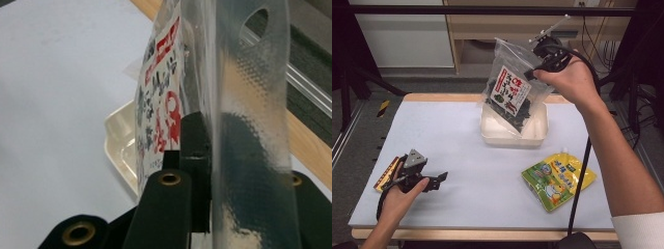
The camera's distance to the point at 83,35 comes out to 50.4 cm.
The distance from the camera to the point at 91,98 is 45.2 cm.
Relative to the camera, the table located at 17,92 sits at a depth of 45.5 cm.
Depth-wise, the point at 290,96 exceeds the point at 17,205 by 77.7 cm.
In this image, the depth of the point at 257,214 is roughly 5.9 cm.
The camera sees the point at 41,9 at a depth of 52.7 cm.
The actual distance between the point at 257,214 and the table located at 17,92 is close to 47.7 cm.
